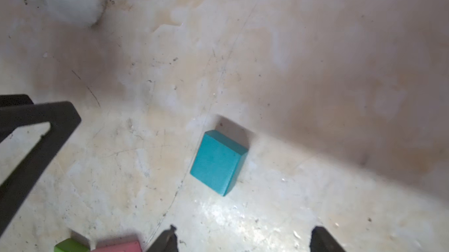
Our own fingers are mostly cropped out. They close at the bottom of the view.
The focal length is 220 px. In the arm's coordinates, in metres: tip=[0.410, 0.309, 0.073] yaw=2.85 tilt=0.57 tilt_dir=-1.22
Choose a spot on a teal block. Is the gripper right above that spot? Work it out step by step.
Teal block: at (218, 162)
Spot straight below the gripper: (272, 200)
Offset right in the image: about -0.032 m
Offset up in the image: about 0.025 m
Image right, in the arm's axes = (cos(yaw), sin(yaw)) = (cos(2.85), sin(2.85)) = (-0.958, 0.287)
Image up, in the arm's axes = (-sin(yaw), cos(yaw)) = (-0.287, -0.958)
Move = offset right * image right + offset up * image up = -0.032 * (-0.958, 0.287) + 0.025 * (-0.287, -0.958) = (0.023, -0.033) m
Target = tip + move = (0.410, 0.309) + (0.023, -0.033) = (0.433, 0.276) m
Length of the move = sqrt(0.023^2 + (-0.033)^2) = 0.040 m
Lined up (within 0.02 m)? 0.040 >= 0.02, so no
